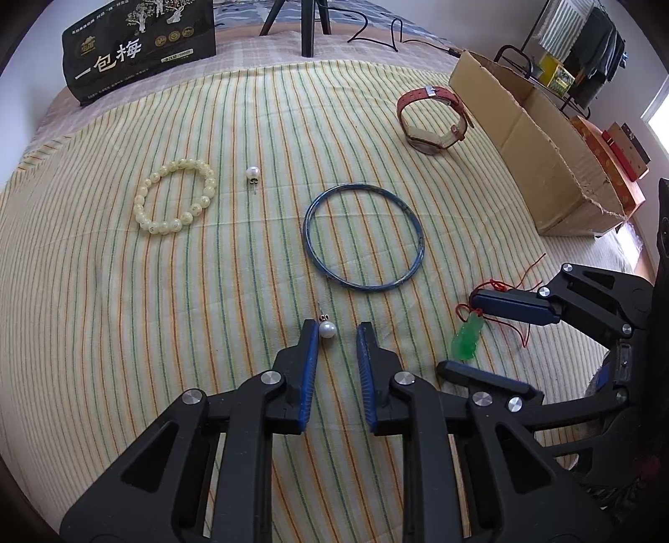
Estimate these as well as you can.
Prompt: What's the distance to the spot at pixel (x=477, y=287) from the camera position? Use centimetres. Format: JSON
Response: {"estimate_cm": 14.4}

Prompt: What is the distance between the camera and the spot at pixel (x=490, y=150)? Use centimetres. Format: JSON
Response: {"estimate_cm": 21.2}

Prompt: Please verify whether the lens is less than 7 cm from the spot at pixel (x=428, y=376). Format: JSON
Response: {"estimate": false}

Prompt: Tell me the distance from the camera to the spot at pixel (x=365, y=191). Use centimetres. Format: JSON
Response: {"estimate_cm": 15.8}

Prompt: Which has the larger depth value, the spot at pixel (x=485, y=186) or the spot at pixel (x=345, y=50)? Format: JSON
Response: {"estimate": "spot at pixel (x=345, y=50)"}

